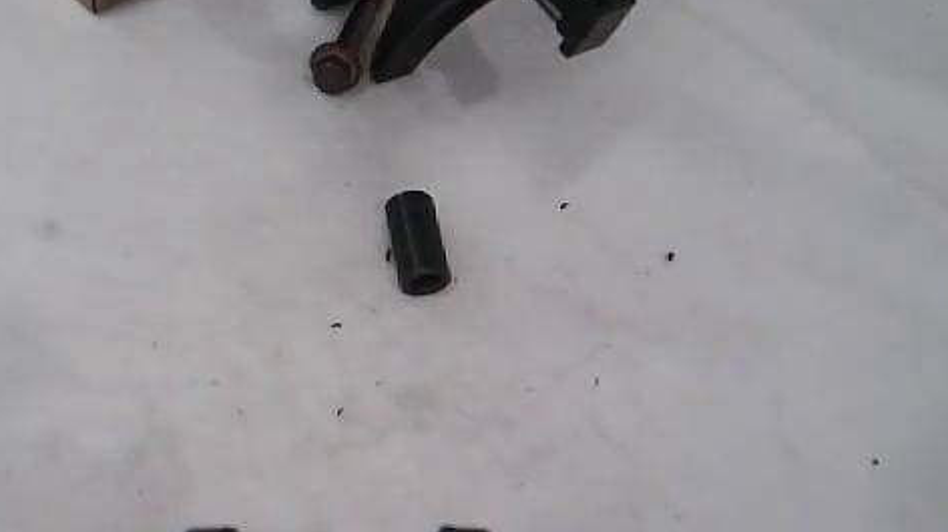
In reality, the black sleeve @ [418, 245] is 1.7 cm wide.
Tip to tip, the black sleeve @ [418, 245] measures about 3.6 cm.
